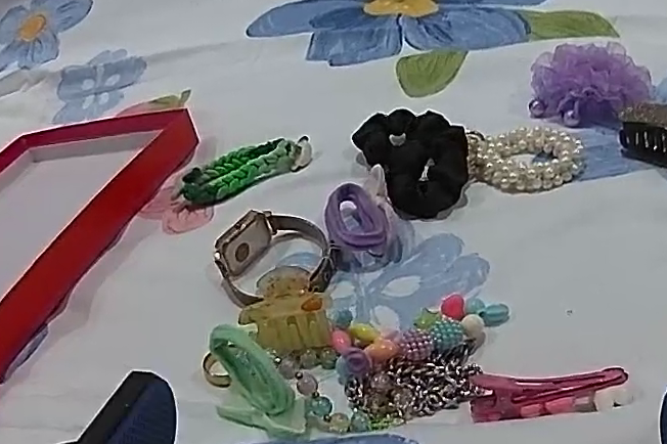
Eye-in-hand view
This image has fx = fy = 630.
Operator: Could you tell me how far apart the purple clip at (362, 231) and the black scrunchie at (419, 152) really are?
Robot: 5.9 cm
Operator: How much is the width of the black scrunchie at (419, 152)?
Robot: 5.5 cm
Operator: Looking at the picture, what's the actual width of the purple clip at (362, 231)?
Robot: 3.2 cm
